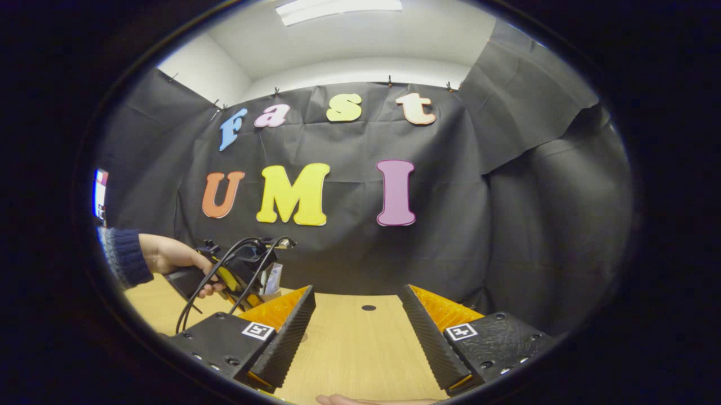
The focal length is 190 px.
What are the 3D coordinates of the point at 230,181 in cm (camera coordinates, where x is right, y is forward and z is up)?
(-76.0, 82.1, 16.6)

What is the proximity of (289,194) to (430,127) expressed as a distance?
0.76 m

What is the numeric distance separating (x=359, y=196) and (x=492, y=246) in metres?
0.60

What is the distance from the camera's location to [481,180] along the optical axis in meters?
0.64

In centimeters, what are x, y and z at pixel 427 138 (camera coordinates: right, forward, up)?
(29.5, 73.8, 35.6)

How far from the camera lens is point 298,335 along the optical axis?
8.3 centimetres

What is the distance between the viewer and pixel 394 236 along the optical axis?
710 mm

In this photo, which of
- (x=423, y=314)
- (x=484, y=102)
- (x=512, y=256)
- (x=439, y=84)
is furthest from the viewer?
(x=439, y=84)

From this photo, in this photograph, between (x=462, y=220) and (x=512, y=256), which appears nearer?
(x=512, y=256)

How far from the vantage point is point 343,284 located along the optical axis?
721 millimetres

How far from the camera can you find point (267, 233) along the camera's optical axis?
75.4 cm

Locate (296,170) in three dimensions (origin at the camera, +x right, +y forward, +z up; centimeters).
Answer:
(-32.2, 81.3, 19.8)

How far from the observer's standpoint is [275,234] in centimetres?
75.3

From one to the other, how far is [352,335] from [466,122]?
3.616ft

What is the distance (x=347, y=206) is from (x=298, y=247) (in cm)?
29.8

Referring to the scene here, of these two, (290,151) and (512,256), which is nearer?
(512,256)

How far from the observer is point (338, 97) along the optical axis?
2.960 feet

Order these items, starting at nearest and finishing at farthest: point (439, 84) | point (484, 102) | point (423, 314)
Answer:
1. point (423, 314)
2. point (484, 102)
3. point (439, 84)

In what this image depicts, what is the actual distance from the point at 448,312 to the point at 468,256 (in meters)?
0.67

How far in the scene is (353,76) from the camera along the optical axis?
1013 mm

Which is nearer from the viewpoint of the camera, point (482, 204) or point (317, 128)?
point (482, 204)

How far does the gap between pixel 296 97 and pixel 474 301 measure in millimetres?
1652

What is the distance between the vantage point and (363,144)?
0.81m
